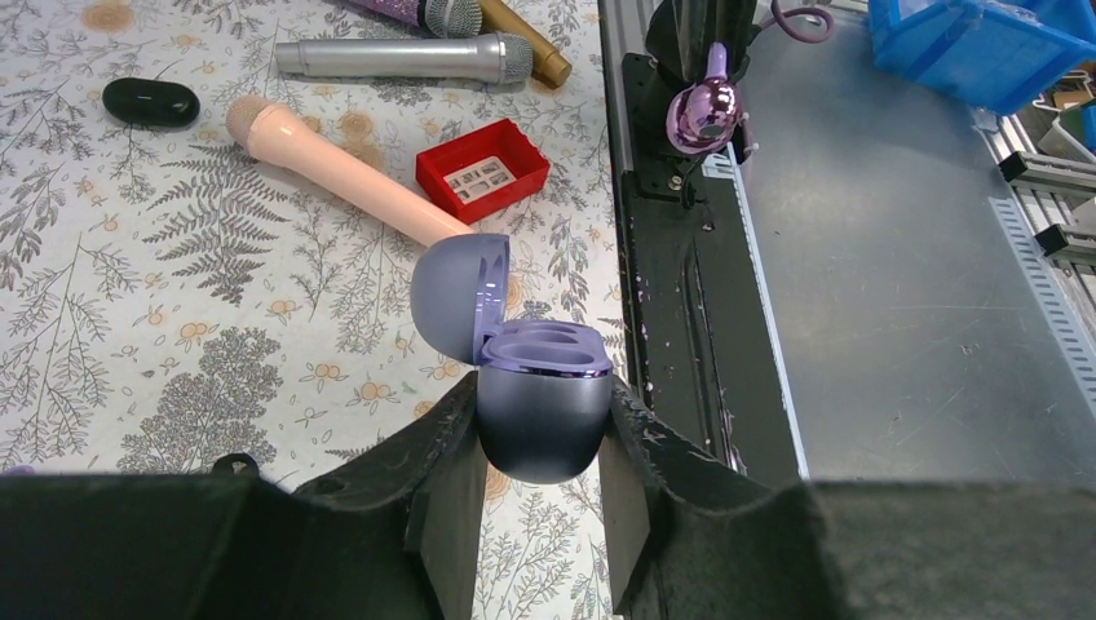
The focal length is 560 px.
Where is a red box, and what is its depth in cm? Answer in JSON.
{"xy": [496, 141], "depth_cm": 51.2}
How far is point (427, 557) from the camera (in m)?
0.066
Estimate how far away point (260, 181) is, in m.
0.454
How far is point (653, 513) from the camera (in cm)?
6.6
